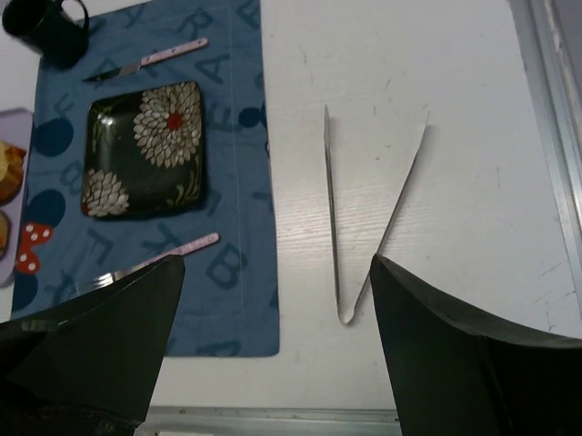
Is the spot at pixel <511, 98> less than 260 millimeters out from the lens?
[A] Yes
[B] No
B
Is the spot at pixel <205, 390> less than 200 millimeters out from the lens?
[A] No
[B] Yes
A
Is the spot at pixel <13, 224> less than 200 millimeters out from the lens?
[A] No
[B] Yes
A
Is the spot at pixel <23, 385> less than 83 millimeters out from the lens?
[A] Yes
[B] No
A
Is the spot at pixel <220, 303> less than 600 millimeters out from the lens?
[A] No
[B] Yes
B
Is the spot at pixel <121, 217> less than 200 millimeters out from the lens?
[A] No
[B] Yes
A
